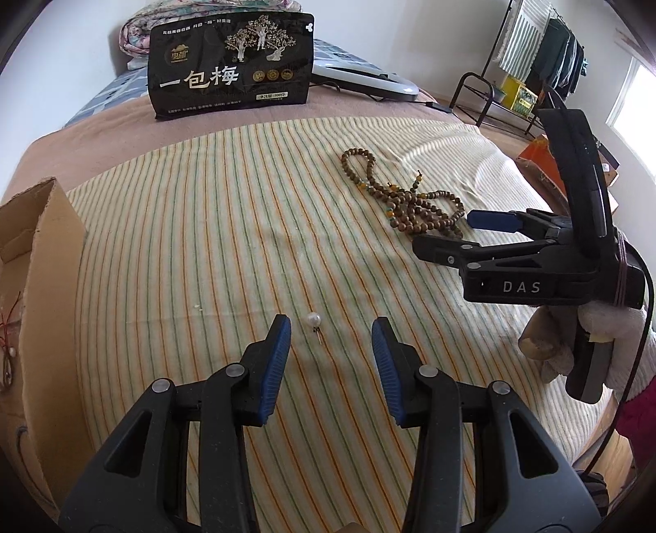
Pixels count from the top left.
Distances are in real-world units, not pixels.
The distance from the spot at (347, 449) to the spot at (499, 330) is 14 cm.
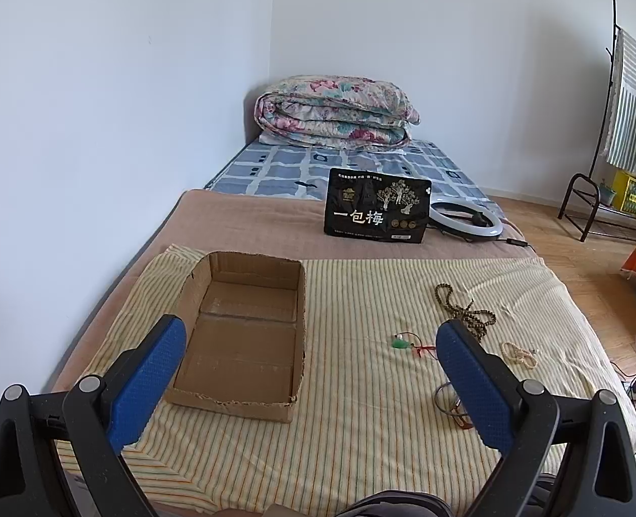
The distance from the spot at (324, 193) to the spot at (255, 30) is 95 cm.
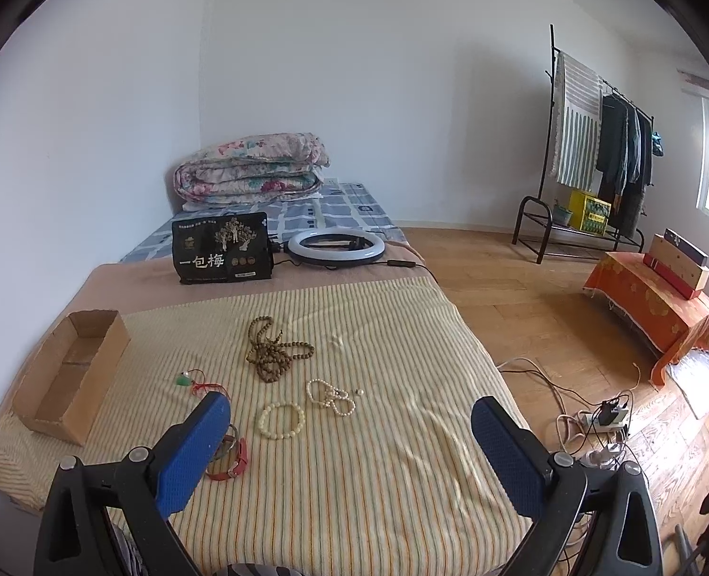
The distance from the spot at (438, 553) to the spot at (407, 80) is 204 cm.
